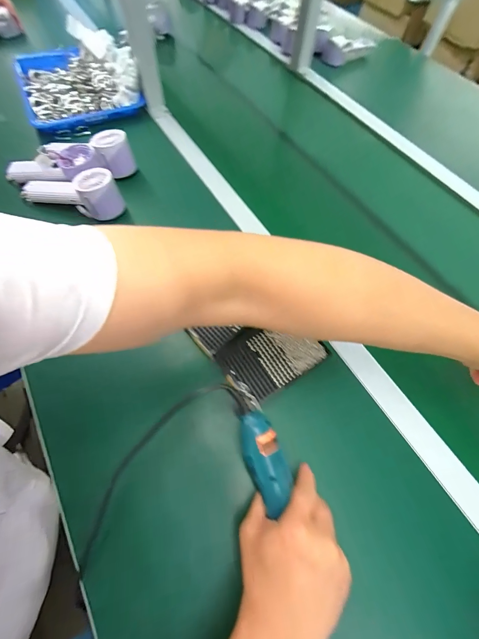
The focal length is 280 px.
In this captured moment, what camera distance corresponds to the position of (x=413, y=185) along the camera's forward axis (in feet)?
2.955

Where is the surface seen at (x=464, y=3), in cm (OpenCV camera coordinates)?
(139.3, -195.8, 171.8)

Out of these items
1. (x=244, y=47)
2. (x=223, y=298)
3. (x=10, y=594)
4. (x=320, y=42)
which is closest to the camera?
(x=223, y=298)

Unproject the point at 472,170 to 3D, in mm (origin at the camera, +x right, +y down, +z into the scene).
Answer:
(808, -518, 963)

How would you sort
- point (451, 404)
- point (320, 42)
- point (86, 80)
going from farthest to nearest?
point (320, 42) → point (86, 80) → point (451, 404)

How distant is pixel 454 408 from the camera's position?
1.555 ft

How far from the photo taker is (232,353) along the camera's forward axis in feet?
1.260

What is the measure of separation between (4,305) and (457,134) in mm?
1336

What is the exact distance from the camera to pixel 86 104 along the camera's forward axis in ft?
2.073

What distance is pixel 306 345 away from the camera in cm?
38.9

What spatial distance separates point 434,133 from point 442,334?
112.7 centimetres

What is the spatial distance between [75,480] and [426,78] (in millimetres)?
1396

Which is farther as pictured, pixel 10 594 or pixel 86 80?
pixel 86 80

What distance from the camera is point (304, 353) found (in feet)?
1.262

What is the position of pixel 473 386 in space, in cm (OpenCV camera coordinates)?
(38.0, 10.9, 45.1)

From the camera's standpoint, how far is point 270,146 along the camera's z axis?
3.483ft

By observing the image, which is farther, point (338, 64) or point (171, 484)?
point (338, 64)

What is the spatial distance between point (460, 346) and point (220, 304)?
0.224 metres

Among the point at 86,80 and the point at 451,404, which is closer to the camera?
the point at 451,404

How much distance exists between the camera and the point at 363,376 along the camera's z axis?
40.5 centimetres

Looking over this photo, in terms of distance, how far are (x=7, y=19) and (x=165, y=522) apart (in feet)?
4.235

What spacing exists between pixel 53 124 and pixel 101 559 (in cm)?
78.6

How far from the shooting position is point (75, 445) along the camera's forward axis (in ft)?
1.209
